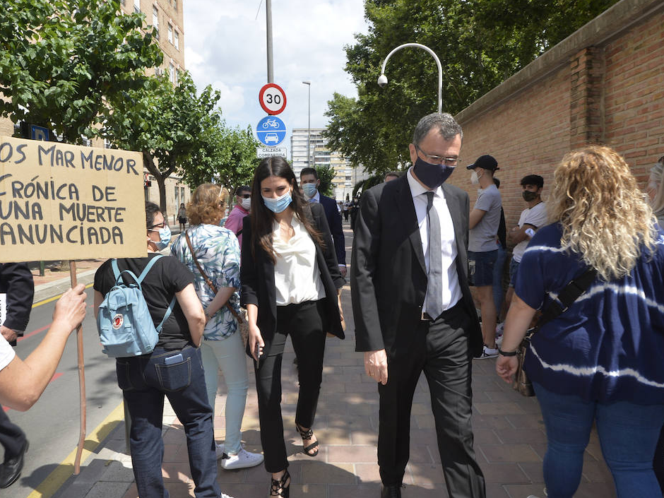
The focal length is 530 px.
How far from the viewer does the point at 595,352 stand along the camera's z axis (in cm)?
236

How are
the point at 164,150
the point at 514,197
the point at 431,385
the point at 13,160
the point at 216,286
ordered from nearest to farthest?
1. the point at 13,160
2. the point at 431,385
3. the point at 216,286
4. the point at 514,197
5. the point at 164,150

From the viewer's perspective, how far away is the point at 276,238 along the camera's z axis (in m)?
3.13

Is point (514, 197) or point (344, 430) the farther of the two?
point (514, 197)

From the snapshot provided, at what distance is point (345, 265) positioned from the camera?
6.17 m

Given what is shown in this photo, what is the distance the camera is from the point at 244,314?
3.43 meters

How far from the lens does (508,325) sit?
2.58 m

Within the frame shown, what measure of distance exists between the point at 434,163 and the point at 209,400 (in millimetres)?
2055

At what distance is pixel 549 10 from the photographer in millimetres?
13071

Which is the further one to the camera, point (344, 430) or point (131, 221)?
point (344, 430)

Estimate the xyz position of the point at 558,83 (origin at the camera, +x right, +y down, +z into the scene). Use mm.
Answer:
(2778, -2050, 6876)

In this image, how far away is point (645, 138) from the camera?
16.2 feet

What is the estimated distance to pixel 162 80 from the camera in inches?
605

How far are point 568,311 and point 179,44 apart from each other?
158 ft

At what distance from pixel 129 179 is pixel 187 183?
37575 millimetres

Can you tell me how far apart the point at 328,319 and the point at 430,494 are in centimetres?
125

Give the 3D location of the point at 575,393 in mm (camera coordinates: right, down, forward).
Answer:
(1064, 637, 2427)

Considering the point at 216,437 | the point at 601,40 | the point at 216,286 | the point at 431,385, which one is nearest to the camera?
the point at 431,385

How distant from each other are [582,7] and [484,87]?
10.00m

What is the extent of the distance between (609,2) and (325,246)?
10.8 m

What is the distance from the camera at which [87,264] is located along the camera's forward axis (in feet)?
50.4

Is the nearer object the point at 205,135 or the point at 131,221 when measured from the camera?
the point at 131,221

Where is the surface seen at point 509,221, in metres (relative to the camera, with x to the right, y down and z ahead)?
(2.90, -0.45, 9.05)
